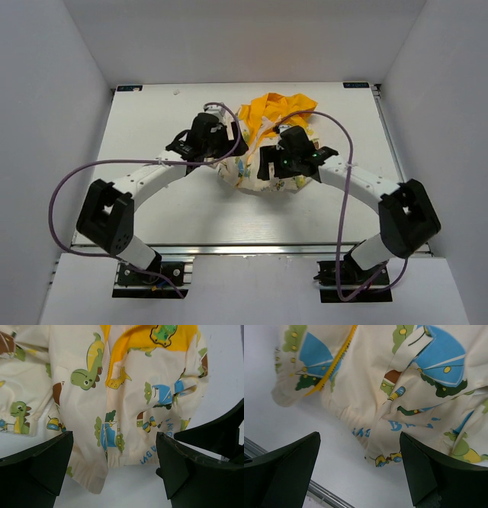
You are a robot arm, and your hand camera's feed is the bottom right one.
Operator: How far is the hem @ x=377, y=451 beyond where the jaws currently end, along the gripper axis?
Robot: 1.1cm
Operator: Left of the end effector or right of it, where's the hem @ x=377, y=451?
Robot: right
